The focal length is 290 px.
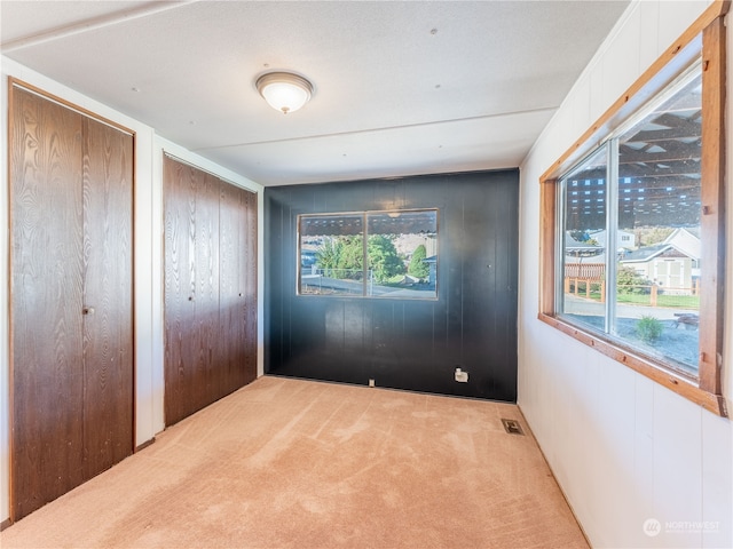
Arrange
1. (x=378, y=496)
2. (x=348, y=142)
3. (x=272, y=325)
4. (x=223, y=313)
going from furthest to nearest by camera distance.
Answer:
1. (x=272, y=325)
2. (x=223, y=313)
3. (x=348, y=142)
4. (x=378, y=496)

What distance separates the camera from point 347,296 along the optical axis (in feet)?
12.3

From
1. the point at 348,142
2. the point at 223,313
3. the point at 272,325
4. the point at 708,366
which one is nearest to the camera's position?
the point at 708,366

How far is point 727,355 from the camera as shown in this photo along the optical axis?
2.64 feet

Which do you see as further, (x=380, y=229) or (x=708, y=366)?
(x=380, y=229)

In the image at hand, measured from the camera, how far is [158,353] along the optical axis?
8.34ft

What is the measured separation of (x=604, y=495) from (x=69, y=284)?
3.22 m

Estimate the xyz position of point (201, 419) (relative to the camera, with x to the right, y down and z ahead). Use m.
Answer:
(-1.59, 1.39, 2.82)

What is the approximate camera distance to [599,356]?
149 centimetres

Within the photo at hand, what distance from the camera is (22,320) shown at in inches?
65.3

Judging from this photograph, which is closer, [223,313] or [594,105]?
[594,105]

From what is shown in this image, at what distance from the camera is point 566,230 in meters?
2.19

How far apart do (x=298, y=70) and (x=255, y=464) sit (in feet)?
8.56

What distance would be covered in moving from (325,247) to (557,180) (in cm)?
261

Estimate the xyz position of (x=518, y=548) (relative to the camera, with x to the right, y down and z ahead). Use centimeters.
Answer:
(77, 139, 149)

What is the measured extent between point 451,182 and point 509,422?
8.43 ft

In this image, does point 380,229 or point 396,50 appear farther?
point 380,229

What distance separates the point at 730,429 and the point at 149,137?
3.55 metres

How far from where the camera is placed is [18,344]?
5.39ft

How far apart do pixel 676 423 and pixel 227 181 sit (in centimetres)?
389

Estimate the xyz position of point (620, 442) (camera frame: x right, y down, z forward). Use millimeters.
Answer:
(1116, 738, 1296)

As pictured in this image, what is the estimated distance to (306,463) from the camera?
2148 millimetres

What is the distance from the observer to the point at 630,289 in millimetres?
1394
